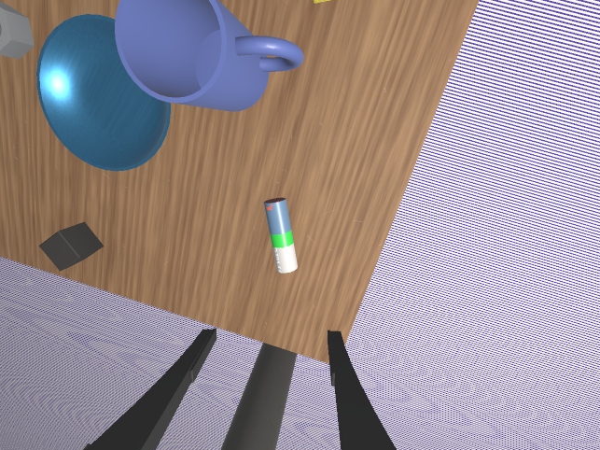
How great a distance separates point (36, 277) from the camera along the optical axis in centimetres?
133.9

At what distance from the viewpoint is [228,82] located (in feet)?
0.62

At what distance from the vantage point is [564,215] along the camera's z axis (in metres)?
0.94

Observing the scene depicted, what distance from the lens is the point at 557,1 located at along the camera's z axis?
78.0cm

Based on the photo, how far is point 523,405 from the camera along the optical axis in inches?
45.94

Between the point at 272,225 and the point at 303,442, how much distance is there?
1.51 m

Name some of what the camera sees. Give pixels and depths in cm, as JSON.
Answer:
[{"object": "block", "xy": [71, 246], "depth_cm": 30.4}, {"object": "bowl", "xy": [97, 97], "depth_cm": 28.1}, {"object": "mug", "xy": [188, 45], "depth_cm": 24.1}, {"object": "battery", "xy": [281, 234], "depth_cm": 27.8}]

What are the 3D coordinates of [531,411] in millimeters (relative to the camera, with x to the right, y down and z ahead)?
(906, 728, 1170)

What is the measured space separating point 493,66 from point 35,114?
3.407 ft

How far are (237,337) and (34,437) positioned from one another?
145.9 cm

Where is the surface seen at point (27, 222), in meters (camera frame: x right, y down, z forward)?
(-0.307, -0.003, 0.342)

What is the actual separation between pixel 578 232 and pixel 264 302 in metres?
1.12

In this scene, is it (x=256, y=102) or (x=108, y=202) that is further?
(x=108, y=202)

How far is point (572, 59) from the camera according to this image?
31.98 inches

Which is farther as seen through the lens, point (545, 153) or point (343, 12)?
point (545, 153)

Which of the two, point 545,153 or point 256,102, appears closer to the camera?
point 256,102

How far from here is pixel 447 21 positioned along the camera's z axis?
226mm

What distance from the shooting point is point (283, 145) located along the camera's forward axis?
0.27 m
